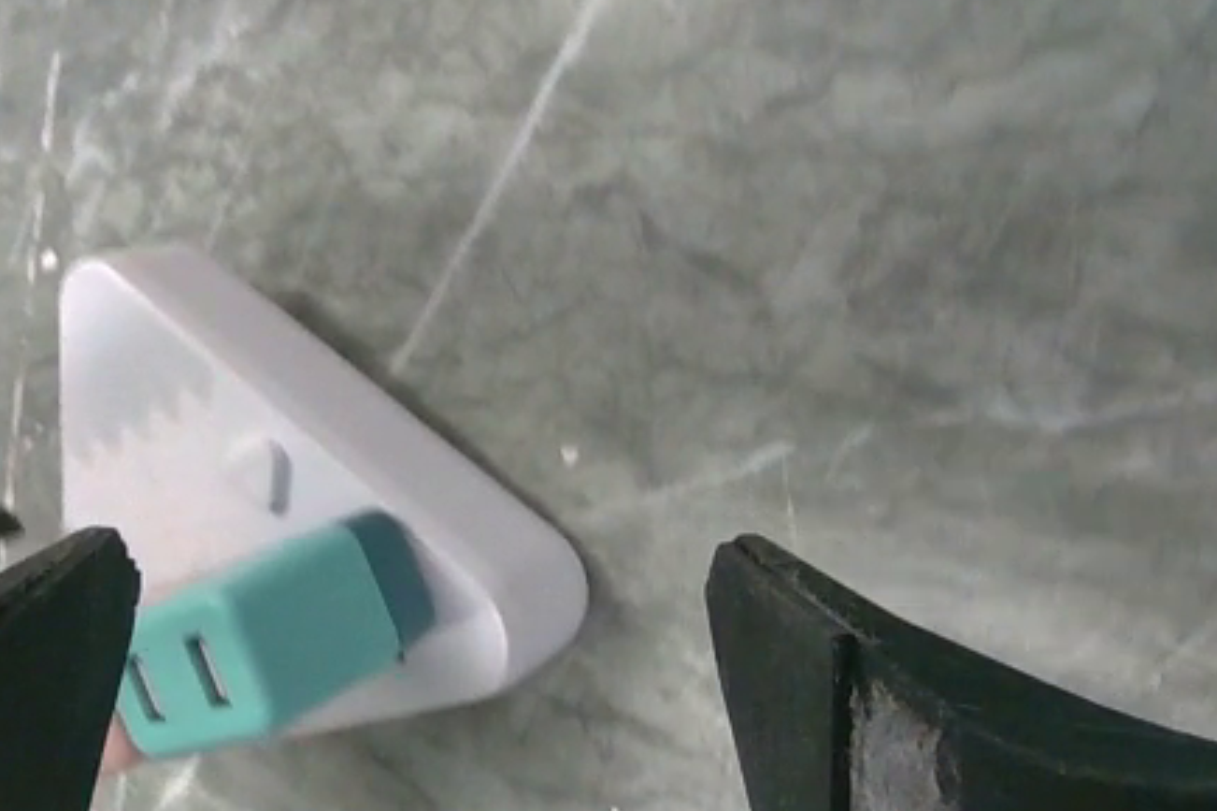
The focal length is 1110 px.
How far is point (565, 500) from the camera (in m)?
0.227
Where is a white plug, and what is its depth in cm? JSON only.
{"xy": [220, 433], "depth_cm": 22.9}
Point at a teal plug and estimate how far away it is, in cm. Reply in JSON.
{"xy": [267, 638], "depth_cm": 17.5}
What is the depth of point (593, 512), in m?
0.223
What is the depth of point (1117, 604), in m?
0.165
